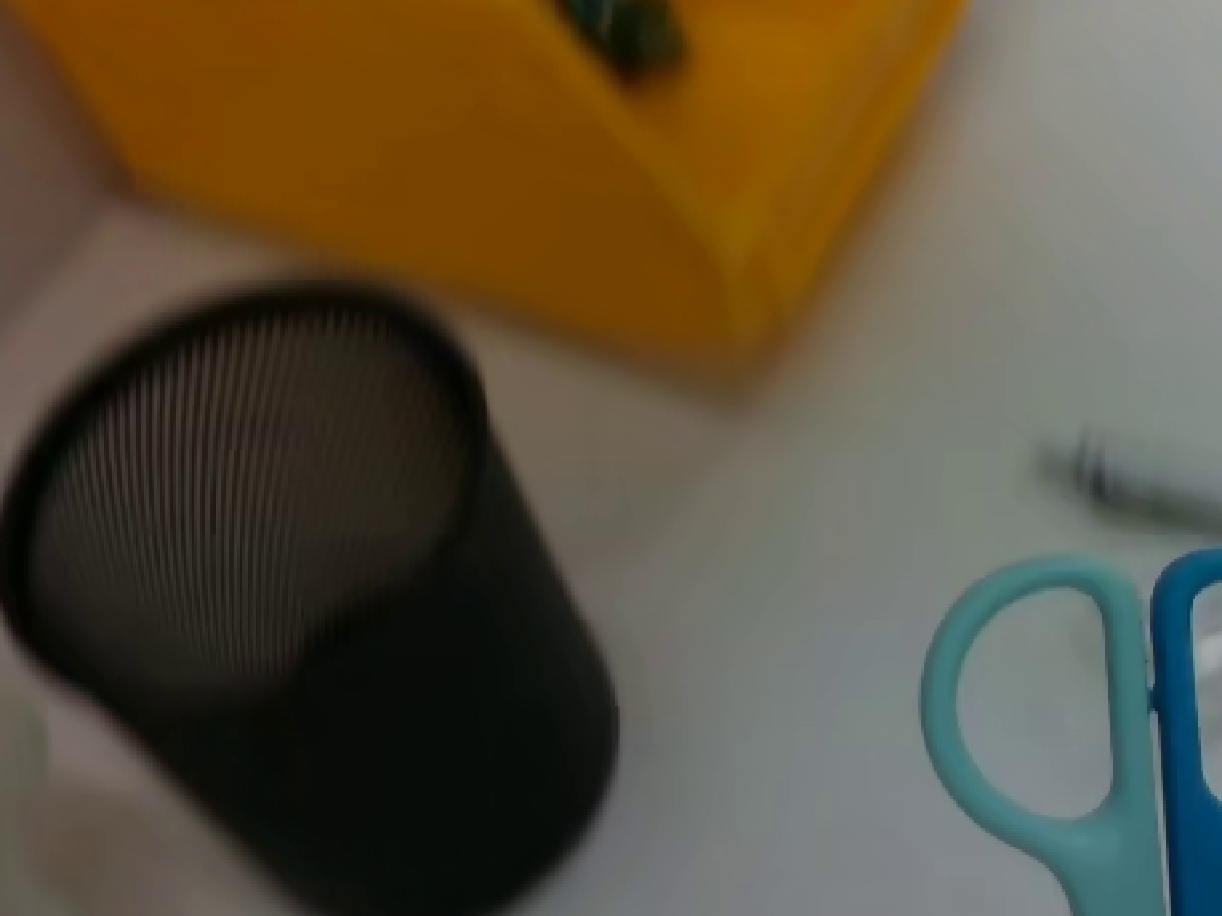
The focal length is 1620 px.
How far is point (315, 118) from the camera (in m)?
0.373
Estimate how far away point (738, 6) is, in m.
0.453
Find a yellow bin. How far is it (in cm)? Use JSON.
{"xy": [499, 169], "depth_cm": 35.3}
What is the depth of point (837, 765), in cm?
33.6
